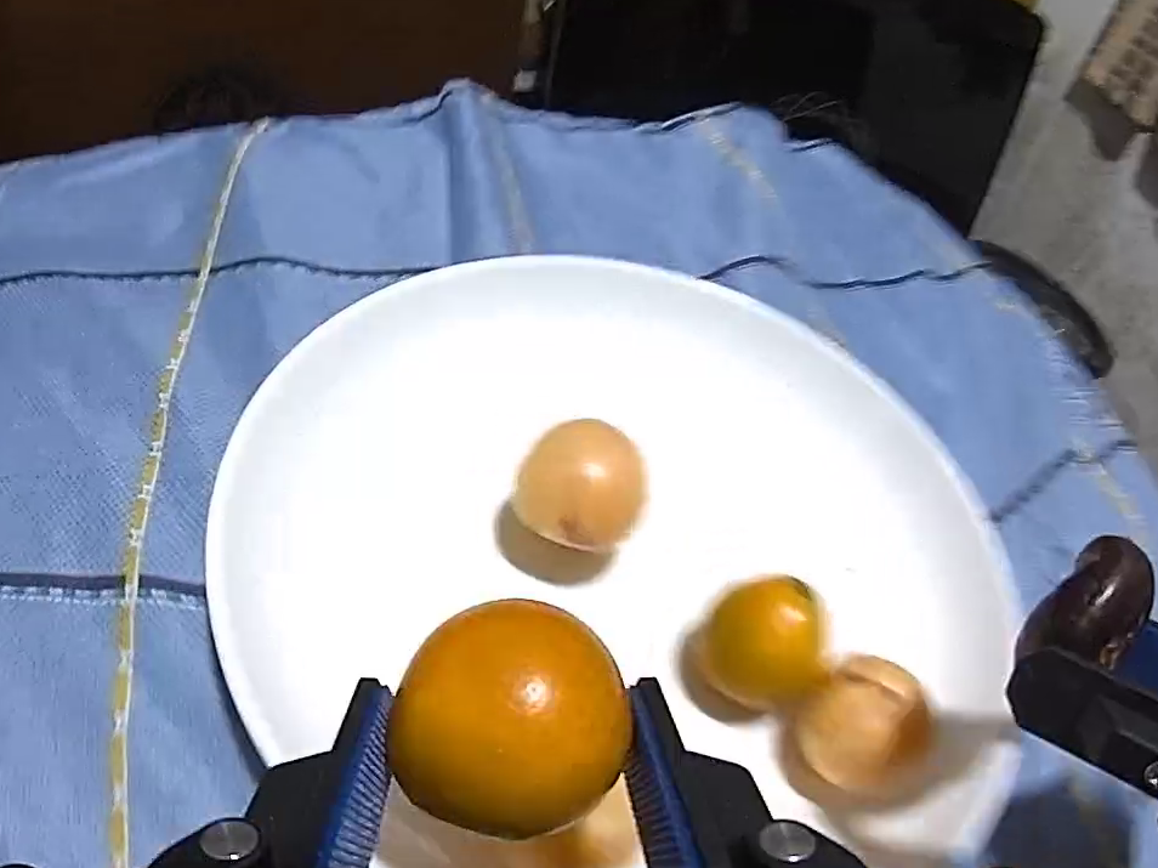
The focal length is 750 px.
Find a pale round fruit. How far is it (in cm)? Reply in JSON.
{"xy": [582, 484], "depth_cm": 20.3}
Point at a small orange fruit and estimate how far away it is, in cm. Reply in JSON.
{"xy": [765, 639], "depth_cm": 18.8}
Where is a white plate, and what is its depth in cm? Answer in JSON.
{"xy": [395, 397], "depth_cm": 24.8}
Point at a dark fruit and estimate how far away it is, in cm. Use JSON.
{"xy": [1113, 582], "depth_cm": 11.8}
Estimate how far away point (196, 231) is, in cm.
32.0
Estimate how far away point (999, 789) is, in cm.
16.7
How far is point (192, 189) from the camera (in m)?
0.338
